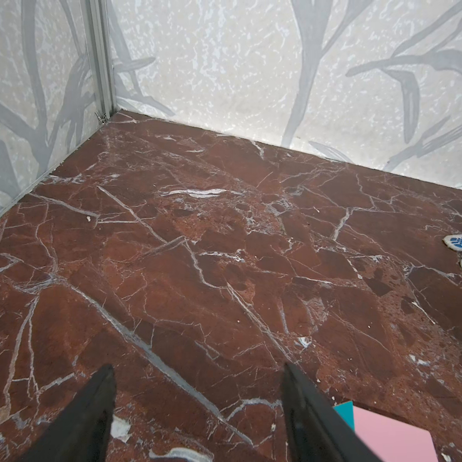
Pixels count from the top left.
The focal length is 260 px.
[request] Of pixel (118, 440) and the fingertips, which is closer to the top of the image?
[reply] The fingertips.
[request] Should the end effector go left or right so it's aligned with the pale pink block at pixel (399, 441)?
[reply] Right.
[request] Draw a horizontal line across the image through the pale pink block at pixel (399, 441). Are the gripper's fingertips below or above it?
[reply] Above.
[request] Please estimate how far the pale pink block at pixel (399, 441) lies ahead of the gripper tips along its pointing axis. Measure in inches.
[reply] Approximately 1.8 inches.
